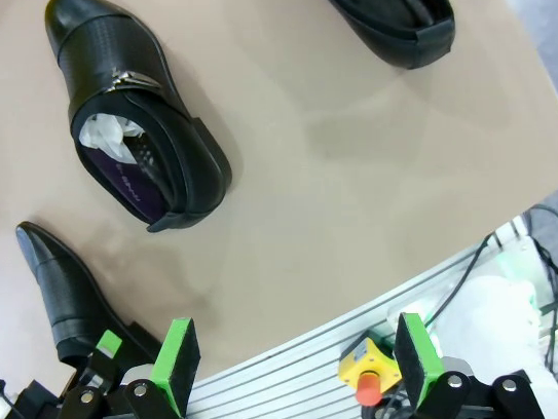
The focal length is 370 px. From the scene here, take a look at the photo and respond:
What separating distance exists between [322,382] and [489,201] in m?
0.444

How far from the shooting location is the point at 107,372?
0.310 meters

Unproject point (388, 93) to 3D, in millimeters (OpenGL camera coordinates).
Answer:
(92, 98, -296)

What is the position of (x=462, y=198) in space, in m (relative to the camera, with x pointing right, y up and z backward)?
(0.169, 0.011, -0.316)

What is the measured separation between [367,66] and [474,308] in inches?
13.31

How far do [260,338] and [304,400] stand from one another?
0.303 meters

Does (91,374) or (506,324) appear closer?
(91,374)

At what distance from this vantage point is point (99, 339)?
372 mm

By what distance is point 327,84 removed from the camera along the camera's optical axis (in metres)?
0.303

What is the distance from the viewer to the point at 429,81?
0.286 metres

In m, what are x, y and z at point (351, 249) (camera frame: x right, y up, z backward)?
(0.070, -0.038, -0.353)

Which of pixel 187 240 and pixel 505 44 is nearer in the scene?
pixel 505 44

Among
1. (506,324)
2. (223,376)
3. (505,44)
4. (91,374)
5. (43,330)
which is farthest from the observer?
(223,376)

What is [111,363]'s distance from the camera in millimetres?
322

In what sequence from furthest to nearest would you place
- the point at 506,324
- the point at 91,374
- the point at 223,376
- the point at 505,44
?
1. the point at 223,376
2. the point at 506,324
3. the point at 91,374
4. the point at 505,44

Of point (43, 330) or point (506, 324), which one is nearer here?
point (506, 324)

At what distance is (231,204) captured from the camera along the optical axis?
0.359 meters

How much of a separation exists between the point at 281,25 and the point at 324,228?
0.620 feet

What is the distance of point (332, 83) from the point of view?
0.302m

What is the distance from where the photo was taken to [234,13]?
0.293m

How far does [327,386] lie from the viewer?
60.6 cm

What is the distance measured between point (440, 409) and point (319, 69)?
27.8 centimetres

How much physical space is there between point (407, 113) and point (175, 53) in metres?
0.214
